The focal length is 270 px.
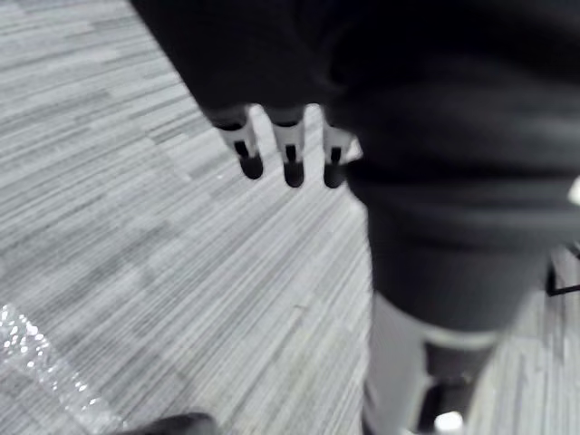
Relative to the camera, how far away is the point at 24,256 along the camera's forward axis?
40.9 cm

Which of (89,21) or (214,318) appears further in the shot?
(89,21)

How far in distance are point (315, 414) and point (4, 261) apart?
54.3 cm

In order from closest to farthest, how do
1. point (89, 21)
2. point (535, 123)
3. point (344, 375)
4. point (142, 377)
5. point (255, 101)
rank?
1. point (535, 123)
2. point (255, 101)
3. point (142, 377)
4. point (344, 375)
5. point (89, 21)

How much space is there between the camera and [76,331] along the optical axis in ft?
1.303

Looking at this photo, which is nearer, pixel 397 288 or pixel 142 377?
pixel 397 288

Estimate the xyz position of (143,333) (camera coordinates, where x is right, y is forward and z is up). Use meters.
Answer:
(-0.240, 0.429, -0.169)

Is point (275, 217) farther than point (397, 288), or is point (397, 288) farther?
point (275, 217)

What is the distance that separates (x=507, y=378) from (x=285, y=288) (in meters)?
0.760

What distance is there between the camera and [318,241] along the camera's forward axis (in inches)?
25.57

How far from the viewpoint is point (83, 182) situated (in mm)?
490

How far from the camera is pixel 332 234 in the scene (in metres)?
0.678

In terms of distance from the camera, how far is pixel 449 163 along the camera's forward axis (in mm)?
61

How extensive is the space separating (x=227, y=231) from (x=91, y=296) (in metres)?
0.242

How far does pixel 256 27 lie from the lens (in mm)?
63

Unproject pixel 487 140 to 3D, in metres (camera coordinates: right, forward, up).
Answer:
(0.039, 0.057, 0.018)

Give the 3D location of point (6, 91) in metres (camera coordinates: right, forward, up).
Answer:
(-0.545, 0.503, 0.253)

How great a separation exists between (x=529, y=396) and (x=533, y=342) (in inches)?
7.51

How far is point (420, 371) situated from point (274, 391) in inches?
18.08

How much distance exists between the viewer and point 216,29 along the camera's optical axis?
0.213 ft

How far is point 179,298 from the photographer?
47.2 centimetres

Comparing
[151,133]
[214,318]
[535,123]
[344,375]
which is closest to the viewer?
[535,123]

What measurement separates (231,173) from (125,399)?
1.469 feet
